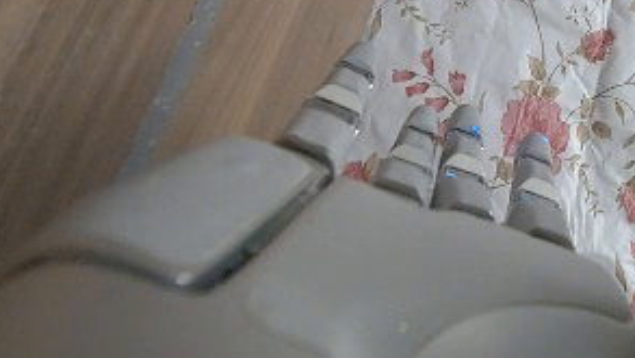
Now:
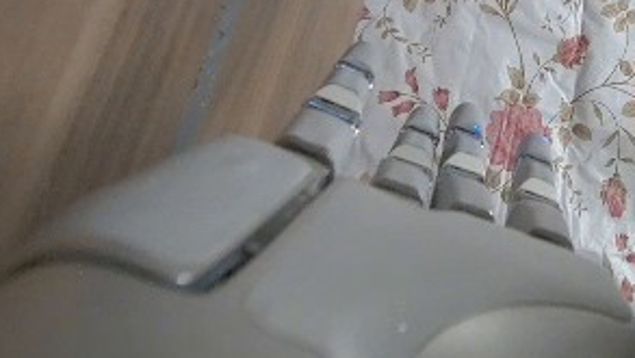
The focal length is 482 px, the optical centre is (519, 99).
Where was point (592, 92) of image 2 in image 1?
[615, 89]
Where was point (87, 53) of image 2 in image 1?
out of view
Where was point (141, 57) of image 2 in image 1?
out of view
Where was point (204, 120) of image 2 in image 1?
[199, 62]
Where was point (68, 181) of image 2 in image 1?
[26, 95]
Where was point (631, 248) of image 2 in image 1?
out of view
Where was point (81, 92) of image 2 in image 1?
out of view
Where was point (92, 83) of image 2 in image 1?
out of view
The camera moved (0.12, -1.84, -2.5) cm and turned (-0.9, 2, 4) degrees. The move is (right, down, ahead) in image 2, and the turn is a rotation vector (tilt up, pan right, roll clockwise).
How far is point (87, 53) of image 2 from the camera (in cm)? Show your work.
In image 1: out of view, so can't triangulate
Depth ≈ 16.0 cm
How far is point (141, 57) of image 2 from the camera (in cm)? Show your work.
In image 1: out of view, so can't triangulate
Depth ≈ 18.6 cm
